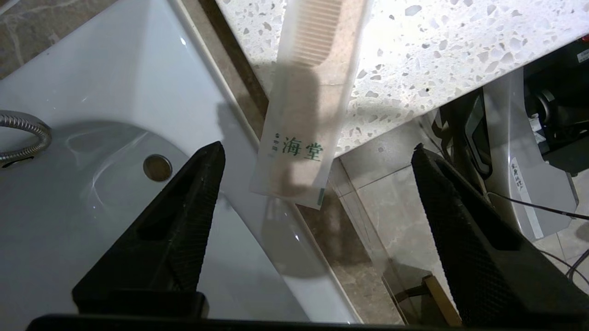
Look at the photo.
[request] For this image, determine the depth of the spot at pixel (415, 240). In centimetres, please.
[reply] 113.5 cm, roughly.
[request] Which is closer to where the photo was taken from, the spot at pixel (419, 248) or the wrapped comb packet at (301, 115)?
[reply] The wrapped comb packet at (301, 115), by the look of it.
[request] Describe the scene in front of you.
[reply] You are looking down in what appears to be a bathroom, with a white bathtub on the left and a speckled, light-coloured counter at the top. A comb in a translucent packet with green printed characters sticks out over the counter's edge between your two black gripper fingers. Grey tiled floor is visible below, and on the right there is some white and black equipment with cables.
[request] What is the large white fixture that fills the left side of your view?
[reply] A bathtub
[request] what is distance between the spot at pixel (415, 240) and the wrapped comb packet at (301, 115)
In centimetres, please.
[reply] The distance is about 112.6 cm.
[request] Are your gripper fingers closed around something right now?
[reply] No, they are open.
